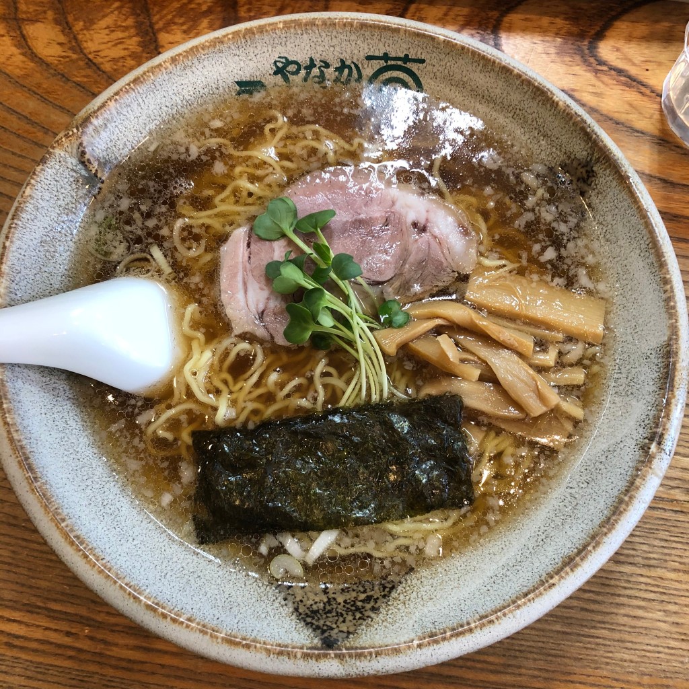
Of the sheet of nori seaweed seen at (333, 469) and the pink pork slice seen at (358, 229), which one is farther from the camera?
The pink pork slice.
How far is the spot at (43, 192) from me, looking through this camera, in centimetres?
21.6 cm.
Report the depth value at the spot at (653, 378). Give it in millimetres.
208 mm.
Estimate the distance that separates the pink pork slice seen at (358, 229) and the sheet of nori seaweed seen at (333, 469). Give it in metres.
0.083 m.
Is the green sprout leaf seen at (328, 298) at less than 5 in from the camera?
No.
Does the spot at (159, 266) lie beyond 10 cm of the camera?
Yes.
